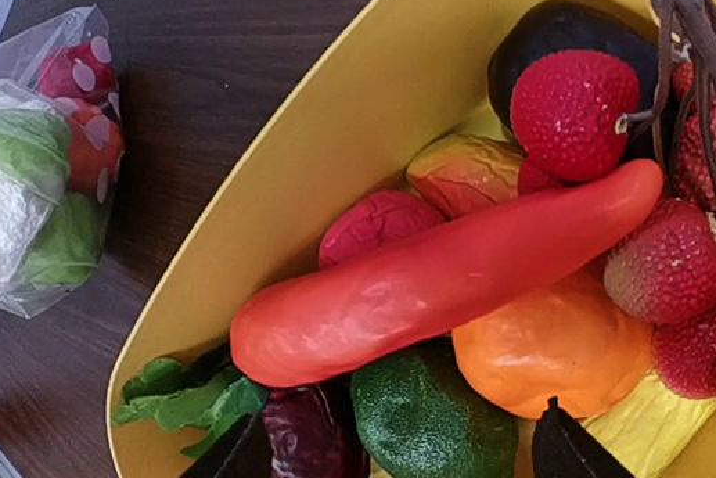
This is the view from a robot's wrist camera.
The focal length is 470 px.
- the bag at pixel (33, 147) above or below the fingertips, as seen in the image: above
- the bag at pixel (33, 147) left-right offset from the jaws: left: 200 millimeters
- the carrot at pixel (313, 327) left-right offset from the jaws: left: 29 millimeters
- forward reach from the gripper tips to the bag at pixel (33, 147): 134 millimeters
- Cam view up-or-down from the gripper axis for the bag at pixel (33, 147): up
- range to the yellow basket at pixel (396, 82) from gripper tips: 133 millimeters
